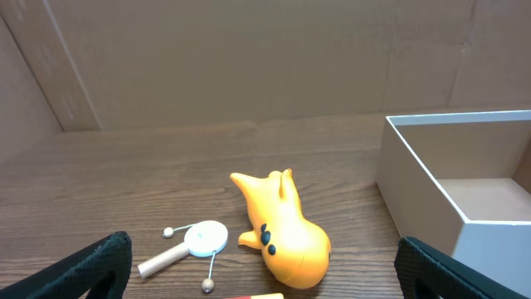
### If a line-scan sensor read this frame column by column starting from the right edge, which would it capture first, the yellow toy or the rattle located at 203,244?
The yellow toy.

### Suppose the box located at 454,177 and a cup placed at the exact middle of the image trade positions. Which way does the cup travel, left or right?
Right.

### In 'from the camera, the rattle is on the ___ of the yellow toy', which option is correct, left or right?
Left.

